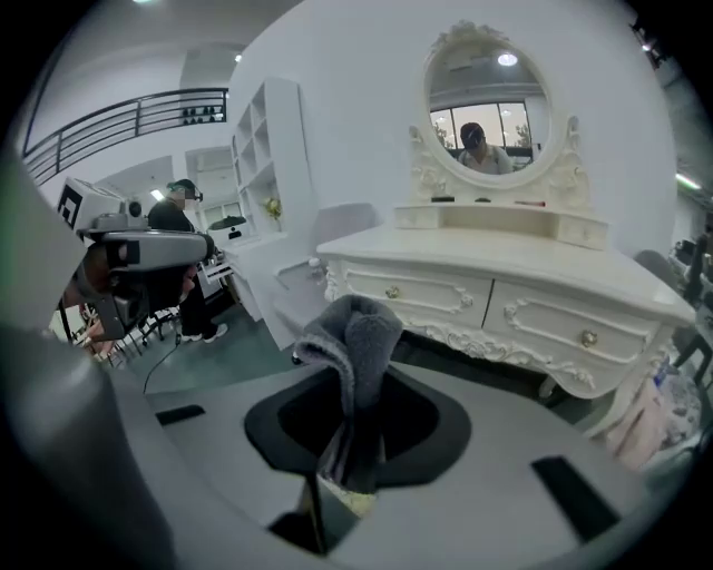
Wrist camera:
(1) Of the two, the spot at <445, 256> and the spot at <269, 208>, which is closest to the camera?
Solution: the spot at <445, 256>
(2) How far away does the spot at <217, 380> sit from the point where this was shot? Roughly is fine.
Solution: 91 cm
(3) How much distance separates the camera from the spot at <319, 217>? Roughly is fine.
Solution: 109 cm
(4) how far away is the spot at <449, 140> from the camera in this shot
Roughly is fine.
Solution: 47 cm
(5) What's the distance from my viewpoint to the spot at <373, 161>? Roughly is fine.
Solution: 70 cm
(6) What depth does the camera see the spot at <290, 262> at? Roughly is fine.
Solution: 105 cm
